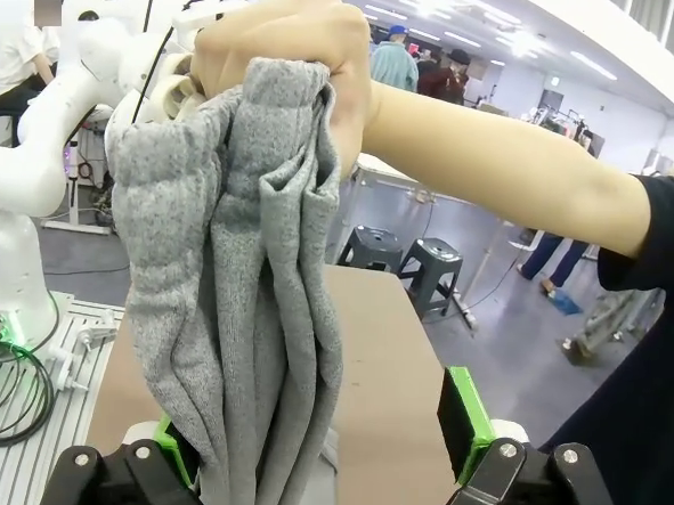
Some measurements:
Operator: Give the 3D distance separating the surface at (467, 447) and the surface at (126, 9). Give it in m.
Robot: ~2.75 m
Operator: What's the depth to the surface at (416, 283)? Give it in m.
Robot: ~2.51 m
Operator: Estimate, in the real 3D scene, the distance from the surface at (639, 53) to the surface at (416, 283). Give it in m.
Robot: ~4.09 m
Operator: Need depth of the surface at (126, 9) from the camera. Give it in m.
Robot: ~1.97 m
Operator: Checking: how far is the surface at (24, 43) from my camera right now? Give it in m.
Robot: ~1.71 m
